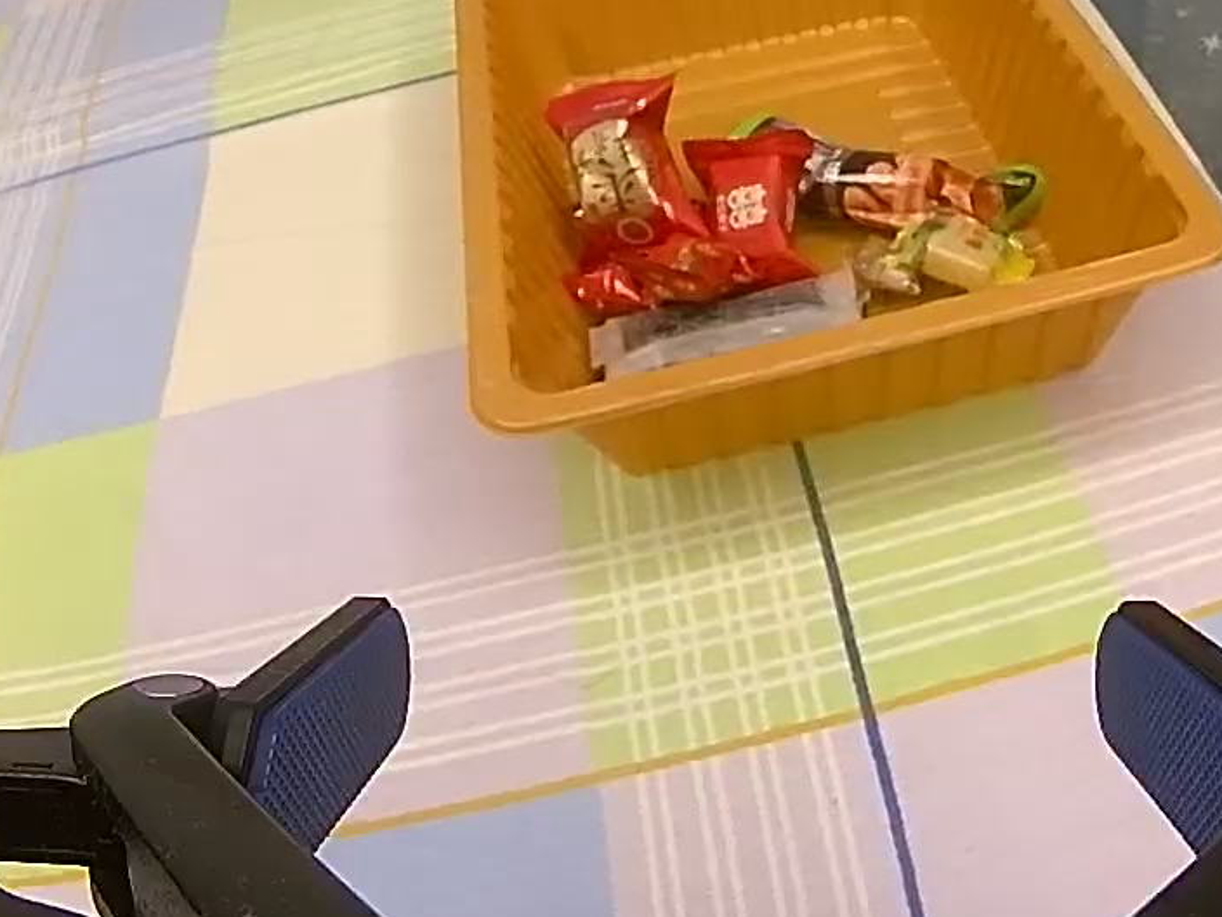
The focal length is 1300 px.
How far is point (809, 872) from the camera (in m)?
0.302
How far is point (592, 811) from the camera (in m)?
0.319
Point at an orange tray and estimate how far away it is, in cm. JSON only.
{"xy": [867, 4], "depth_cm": 55.1}
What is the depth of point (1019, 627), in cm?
34.4
